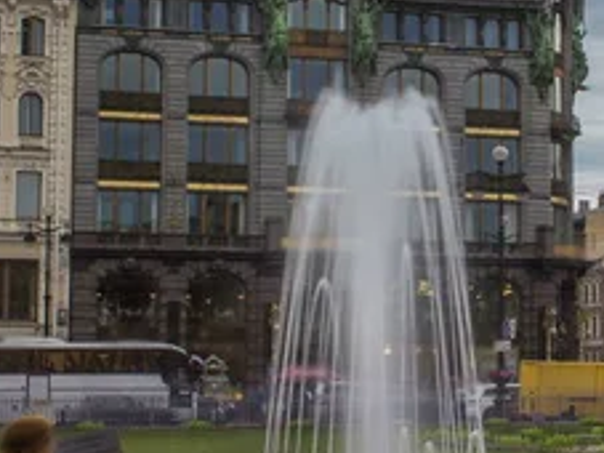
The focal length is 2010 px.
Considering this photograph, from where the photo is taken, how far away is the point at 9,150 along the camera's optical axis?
80191mm

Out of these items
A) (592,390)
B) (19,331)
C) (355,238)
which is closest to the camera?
(355,238)

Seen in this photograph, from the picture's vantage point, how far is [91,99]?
80.8 m

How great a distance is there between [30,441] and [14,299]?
231 ft

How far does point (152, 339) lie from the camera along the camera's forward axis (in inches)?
3150

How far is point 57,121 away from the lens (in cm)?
8049

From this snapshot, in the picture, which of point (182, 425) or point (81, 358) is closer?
point (182, 425)

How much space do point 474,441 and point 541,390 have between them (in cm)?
3354

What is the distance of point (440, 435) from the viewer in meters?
42.7

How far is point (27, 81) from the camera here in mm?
80395

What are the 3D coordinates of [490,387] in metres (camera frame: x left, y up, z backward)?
(-6.75, -5.77, -72.05)

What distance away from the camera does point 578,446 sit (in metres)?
43.5

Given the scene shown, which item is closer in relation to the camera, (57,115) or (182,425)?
(182,425)

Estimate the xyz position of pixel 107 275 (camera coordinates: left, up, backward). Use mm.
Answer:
(7610, -1921, -80437)

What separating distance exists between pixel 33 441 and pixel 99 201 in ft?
234

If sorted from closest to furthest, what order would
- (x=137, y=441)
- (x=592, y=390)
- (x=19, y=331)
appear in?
1. (x=137, y=441)
2. (x=592, y=390)
3. (x=19, y=331)

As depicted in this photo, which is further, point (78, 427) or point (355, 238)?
point (78, 427)

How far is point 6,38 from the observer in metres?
80.1

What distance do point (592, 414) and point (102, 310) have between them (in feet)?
78.5

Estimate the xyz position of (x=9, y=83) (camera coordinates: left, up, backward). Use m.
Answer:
(11.45, 5.61, -80.21)

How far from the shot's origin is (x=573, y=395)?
209 ft

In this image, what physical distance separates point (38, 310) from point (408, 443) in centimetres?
5037

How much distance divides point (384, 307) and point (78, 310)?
45.6 meters
